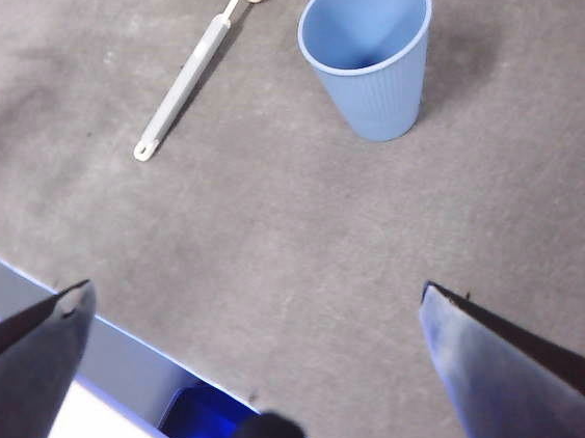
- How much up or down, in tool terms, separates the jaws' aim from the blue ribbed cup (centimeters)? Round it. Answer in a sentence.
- In the gripper's frame, the blue ribbed cup sits relative to its pointing line, up or down, at 7 cm up.
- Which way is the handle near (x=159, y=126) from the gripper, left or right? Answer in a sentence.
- From the hand's current position, the handle is to the left.
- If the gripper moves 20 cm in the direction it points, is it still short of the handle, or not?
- Yep.
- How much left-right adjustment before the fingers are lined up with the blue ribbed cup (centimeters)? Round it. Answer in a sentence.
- Centering the tool tip on the blue ribbed cup calls for a sideways translation of 8 cm to the right.
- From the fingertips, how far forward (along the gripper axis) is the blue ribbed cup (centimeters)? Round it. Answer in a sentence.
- The blue ribbed cup lies ahead of the gripper tips, along the gripper axis, by 25 cm.
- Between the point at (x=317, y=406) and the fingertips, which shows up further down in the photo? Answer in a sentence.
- The point at (x=317, y=406) is further down in the photo.
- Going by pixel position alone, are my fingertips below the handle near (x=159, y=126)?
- Yep.
